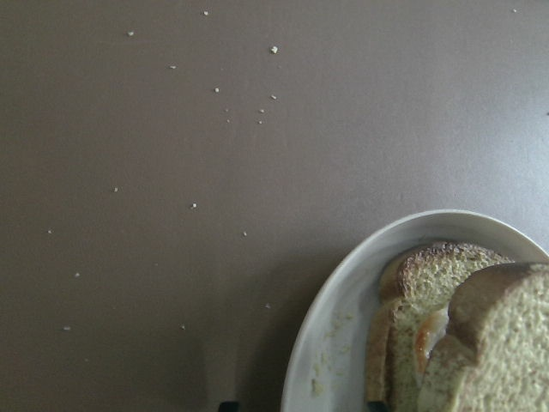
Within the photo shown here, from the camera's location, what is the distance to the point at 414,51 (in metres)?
0.257

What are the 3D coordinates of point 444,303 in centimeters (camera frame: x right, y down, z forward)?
(8.0, 4.5, 18.7)

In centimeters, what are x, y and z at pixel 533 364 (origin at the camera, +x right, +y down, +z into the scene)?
(9.6, 5.8, 14.8)

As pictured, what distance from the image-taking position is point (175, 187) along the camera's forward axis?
0.183 meters

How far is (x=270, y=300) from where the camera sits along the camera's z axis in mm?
188

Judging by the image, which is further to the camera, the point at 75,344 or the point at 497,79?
the point at 497,79

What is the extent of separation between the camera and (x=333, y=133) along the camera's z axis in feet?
0.724

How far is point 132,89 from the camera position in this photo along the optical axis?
0.609ft

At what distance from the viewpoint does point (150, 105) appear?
0.614ft

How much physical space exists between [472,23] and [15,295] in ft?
1.049

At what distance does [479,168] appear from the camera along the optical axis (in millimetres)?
255

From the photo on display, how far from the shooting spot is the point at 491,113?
0.270 metres

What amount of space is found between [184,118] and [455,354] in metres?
0.154

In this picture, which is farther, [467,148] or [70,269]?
[467,148]

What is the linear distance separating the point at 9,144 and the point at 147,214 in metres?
0.061

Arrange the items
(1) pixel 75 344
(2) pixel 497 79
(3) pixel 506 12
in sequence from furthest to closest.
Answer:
1. (3) pixel 506 12
2. (2) pixel 497 79
3. (1) pixel 75 344

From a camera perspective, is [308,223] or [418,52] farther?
[418,52]

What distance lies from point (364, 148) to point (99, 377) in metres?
0.171

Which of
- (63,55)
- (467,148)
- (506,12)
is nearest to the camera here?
(63,55)

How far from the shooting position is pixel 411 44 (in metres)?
0.257

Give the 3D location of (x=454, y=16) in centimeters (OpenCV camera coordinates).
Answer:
(12.5, -13.4, 27.8)

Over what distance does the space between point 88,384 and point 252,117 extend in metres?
0.140

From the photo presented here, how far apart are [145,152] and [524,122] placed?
25.8cm
